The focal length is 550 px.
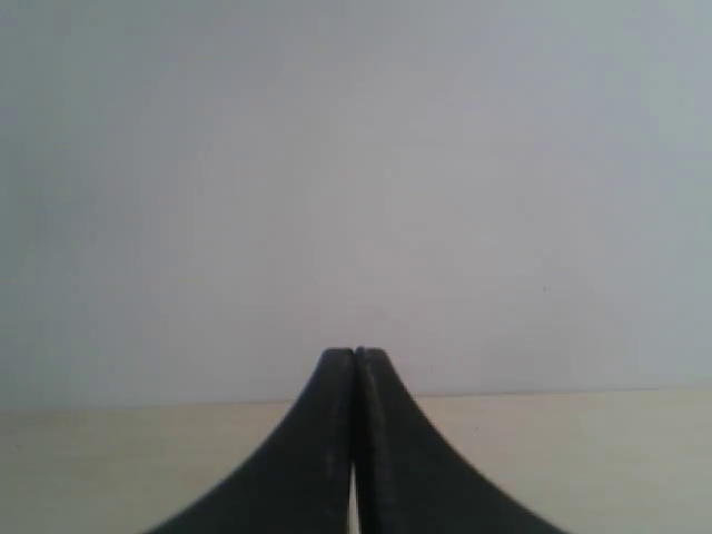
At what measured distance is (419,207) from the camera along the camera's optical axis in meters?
0.684

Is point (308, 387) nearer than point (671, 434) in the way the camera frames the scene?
Yes

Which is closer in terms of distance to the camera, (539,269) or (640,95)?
(640,95)

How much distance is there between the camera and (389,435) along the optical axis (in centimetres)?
8.1

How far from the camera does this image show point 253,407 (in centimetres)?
75.4

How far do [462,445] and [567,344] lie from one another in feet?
0.701

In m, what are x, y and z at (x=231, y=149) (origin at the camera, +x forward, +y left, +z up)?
(0.642, 0.143, 0.109)

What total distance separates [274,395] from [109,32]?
1.608 feet

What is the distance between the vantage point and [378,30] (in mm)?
610

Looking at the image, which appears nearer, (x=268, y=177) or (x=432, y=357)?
(x=268, y=177)

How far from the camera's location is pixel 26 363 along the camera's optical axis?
71.2cm

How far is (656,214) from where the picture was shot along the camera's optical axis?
712 mm

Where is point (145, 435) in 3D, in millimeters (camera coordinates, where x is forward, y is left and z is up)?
(694, 262, -243)

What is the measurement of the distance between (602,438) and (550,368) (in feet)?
0.365

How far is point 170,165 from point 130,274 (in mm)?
150

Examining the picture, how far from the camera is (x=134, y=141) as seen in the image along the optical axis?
0.631m

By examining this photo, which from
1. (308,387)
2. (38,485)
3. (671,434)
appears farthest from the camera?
(671,434)

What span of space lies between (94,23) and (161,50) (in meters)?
0.072

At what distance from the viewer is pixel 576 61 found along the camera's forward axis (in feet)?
2.095

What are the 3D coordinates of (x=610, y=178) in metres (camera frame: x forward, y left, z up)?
(0.691, -0.321, 0.080)

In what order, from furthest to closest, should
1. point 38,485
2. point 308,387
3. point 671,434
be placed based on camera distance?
point 671,434, point 38,485, point 308,387

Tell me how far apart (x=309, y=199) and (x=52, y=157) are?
29.5 centimetres

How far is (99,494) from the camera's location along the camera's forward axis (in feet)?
1.958
